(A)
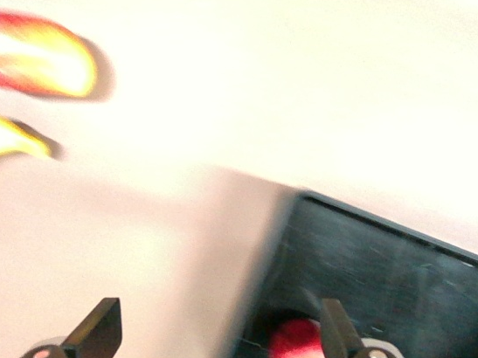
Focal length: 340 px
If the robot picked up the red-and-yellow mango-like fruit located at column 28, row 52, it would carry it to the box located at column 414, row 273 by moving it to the right in the frame.
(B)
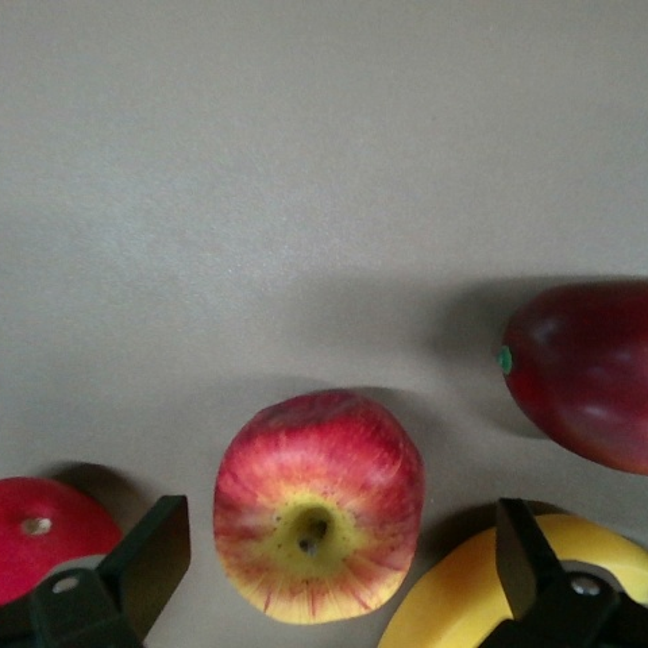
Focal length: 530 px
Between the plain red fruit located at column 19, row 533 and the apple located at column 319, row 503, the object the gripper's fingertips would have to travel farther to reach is the plain red fruit.
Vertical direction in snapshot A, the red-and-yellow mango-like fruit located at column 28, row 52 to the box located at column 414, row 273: down.
